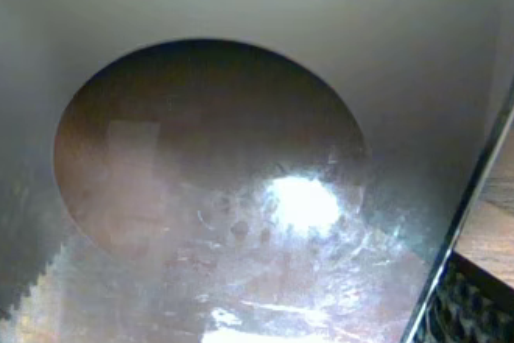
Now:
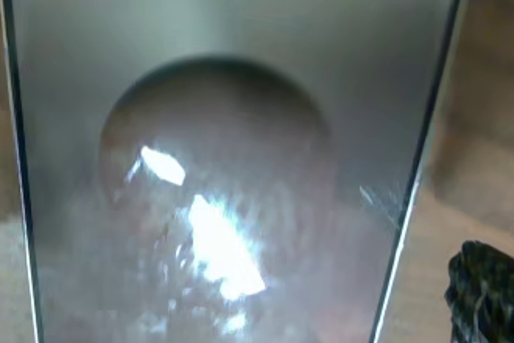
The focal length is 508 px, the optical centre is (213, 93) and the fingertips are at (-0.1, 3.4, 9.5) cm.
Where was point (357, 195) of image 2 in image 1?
[391, 218]
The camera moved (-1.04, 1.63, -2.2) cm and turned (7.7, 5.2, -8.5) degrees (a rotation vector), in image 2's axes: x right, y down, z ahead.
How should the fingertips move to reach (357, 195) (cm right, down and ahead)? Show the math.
Match in image 1: (391, 218)
Lens distortion: small
Corrected for the turn = (391, 218) rotated by (-7.7, -5.2, 8.5) degrees = (322, 311)
Shift in y = 311 - 195 = 116 px
Pixels from centre = 311 - 93 = 218 px
Depth = (focal length * move down - pixels from centre * move ahead) / shift = (508 * 1.63 - 218 * (-2.2)) / 116 = (828.04 - (-479.6)) / 116 = 1307.64 / 116 = 11.3 cm
Right of the camera = (x - centre x) * depth / focal length = (357 - 213) * 11.3 / 508 = 3.2 cm
Down from the camera = (y - centre y) * depth / focal length = (195 - 93) * 11.3 / 508 = 2.3 cm
From the fingertips = (right, down, depth) - fingertips = (3.2, 2.3, 11.3) - (-0.1, 3.4, 9.5) = (3.3, -1.1, 1.8) cm
Between the fingers? no
